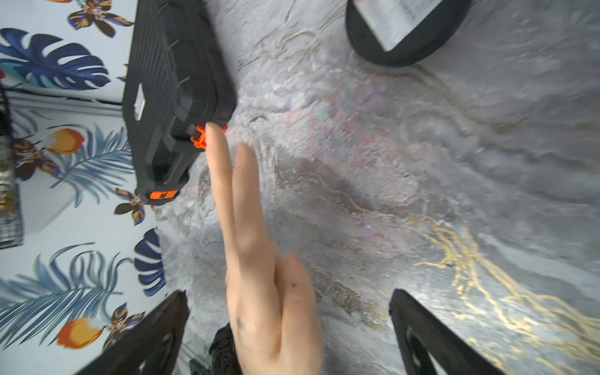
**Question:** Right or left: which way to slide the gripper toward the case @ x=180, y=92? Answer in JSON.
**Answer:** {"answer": "left"}

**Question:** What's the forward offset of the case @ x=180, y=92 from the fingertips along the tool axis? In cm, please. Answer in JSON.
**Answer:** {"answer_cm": 22}

